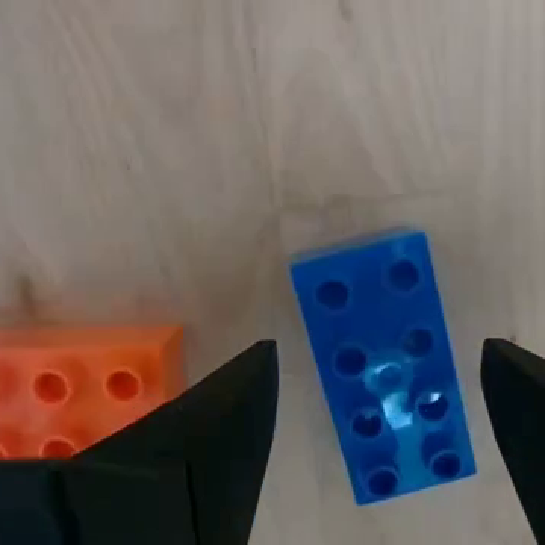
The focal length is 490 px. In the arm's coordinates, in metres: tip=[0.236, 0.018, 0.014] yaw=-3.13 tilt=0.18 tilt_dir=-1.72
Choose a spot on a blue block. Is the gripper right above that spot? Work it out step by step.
Blue block: pixel (388, 371)
Where the gripper would land: (373, 352)
Gap right in the picture ≈ 0.004 m
Gap up in the picture ≈ -0.005 m
Picture right, in the arm's axes = (cos(yaw), sin(yaw)) = (cos(-3.13), sin(-3.13)) = (-1.000, -0.012)
Picture up, in the arm's axes = (-sin(yaw), cos(yaw)) = (0.012, -1.000)
Move = gap right · picture right + gap up · picture up = 0.004 · (-1.000, -0.012) + (-0.005) · (0.012, -1.000) = (-0.004, 0.005) m
Goal = tip + move = (0.236, 0.018) + (-0.004, 0.005) = (0.232, 0.023) m
Length of the move = √((-0.004)² + 0.005²) = 0.006 m
Lined up (within 0.02 m)? 0.006 < 0.02, so yes
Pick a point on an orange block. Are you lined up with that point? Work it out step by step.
Orange block: pixel (34, 385)
Where the gripper would land: (373, 352)
Gap right in the picture ≈ -0.075 m
Gap up in the picture ≈ -0.005 m
Picture right, in the arm's axes = (cos(yaw), sin(yaw)) = (cos(-3.13), sin(-3.13)) = (-1.000, -0.012)
Picture up, in the arm's axes = (-sin(yaw), cos(yaw)) = (0.012, -1.000)
Move = gap right · picture right + gap up · picture up = -0.075 · (-1.000, -0.012) + (-0.005) · (0.012, -1.000) = (0.075, 0.006) m
Goal = tip + move = (0.236, 0.018) + (0.075, 0.006) = (0.311, 0.024) m
Length of the move = √(0.075² + 0.006²) = 0.075 m
Lined up (within 0.02 m)? 0.075 ≥ 0.02, so no
